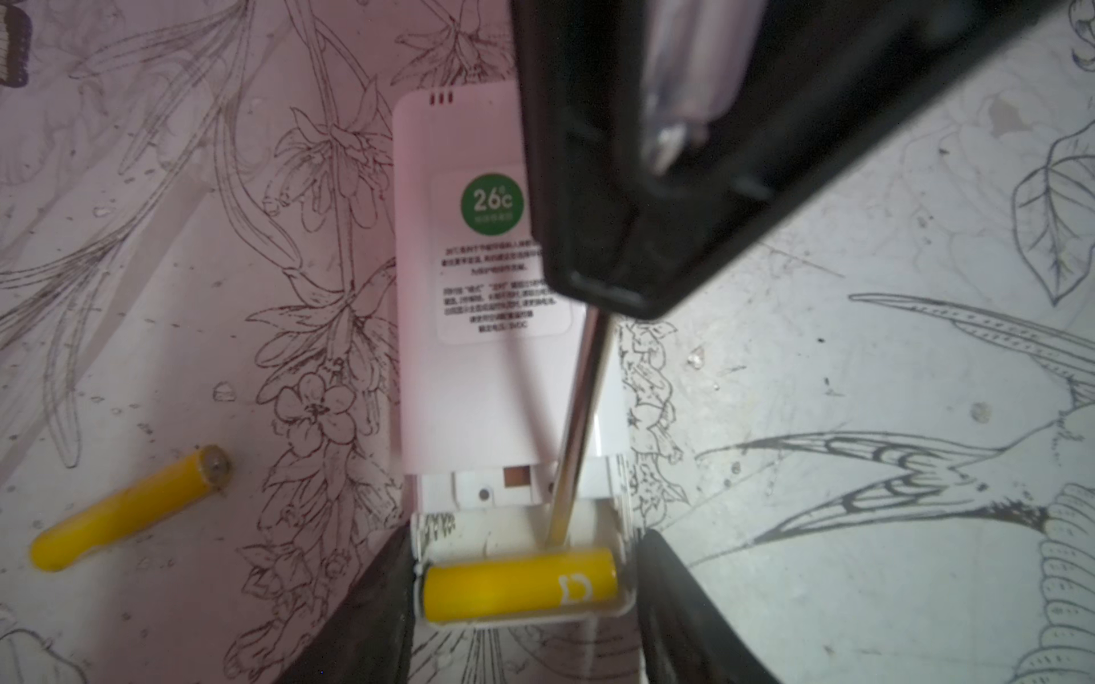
**Question:** What's the real length of the yellow battery at <568, 578>, longest dimension, in mm?
**Answer:** 43 mm

**Question:** What's the depth of the yellow battery at <568, 578> in this frame, in mm?
**Answer:** 85 mm

**Question:** Please report the distance between the lens and the flower-sketch table cover. (in mm)
**Answer:** 104 mm

